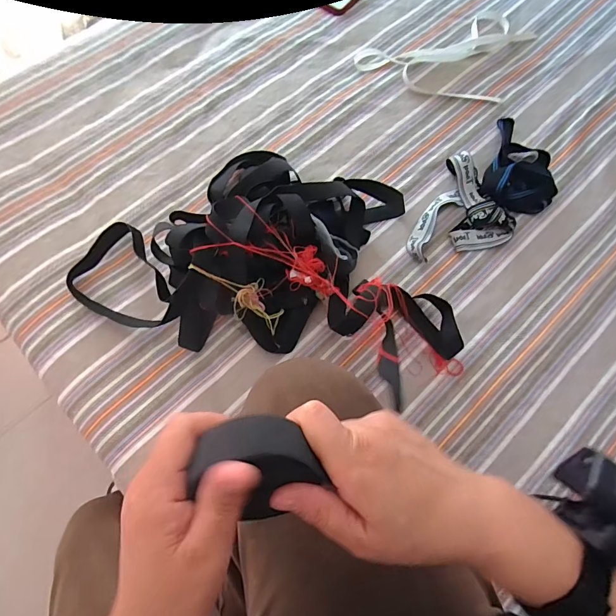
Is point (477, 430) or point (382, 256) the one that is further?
point (382, 256)

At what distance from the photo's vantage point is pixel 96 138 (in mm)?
649

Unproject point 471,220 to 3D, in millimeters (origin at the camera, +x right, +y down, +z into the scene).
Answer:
(250, -133, 604)

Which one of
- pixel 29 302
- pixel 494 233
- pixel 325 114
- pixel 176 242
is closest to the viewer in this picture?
pixel 176 242

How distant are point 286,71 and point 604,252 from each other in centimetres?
61.1

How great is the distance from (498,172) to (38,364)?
28.65 inches

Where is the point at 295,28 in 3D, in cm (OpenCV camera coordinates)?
(-2.3, -51.5, 73.5)

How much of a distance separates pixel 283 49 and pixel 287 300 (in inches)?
19.44

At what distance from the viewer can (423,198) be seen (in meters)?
0.631

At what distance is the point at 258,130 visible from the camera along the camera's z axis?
66.3cm

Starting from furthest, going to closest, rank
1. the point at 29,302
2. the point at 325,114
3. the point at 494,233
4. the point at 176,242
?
1. the point at 325,114
2. the point at 494,233
3. the point at 29,302
4. the point at 176,242

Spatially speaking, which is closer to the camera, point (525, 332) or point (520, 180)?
point (525, 332)

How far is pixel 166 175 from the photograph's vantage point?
633 millimetres

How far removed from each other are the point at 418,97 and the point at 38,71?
2.123 ft

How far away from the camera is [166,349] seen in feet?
1.798

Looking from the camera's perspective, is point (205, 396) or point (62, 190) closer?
point (205, 396)

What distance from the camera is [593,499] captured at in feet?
0.732

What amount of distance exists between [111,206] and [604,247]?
77.1 cm

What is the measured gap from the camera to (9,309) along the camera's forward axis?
1.801 ft

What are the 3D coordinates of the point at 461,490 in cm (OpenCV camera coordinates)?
(8.9, 10.6, 22.8)

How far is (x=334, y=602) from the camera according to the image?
12.57 inches

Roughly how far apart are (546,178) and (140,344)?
66.3cm

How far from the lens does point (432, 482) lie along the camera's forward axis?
0.224 metres
